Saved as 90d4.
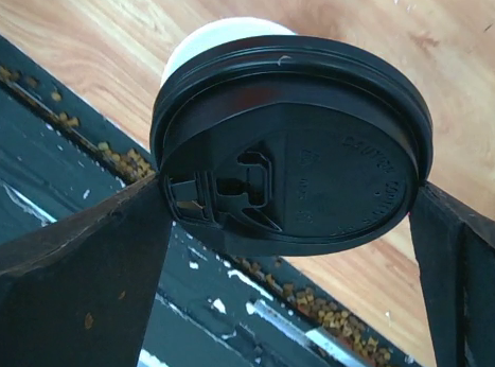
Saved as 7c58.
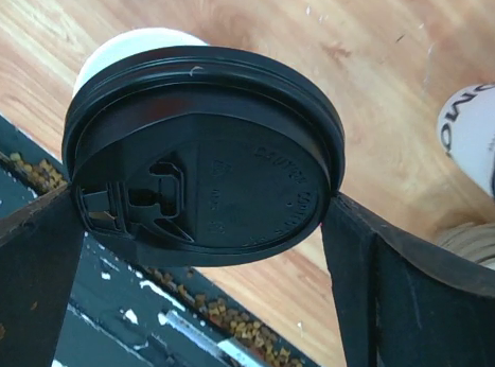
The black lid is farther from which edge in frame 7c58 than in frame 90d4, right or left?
right

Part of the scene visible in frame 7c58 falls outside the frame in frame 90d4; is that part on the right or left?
right

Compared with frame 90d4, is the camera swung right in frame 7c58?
yes

